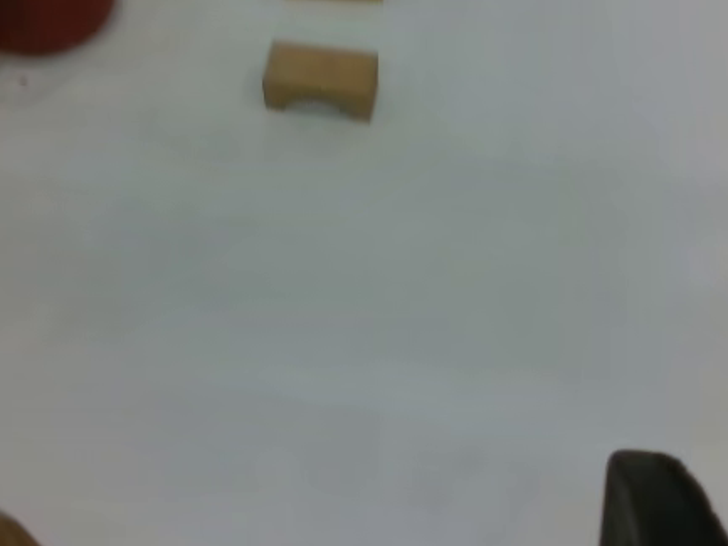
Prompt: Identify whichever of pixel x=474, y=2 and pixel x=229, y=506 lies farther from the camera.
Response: Pixel x=474, y=2.

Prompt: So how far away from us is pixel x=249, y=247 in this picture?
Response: 53.0 cm.

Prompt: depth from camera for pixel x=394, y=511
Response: 46.7 cm.

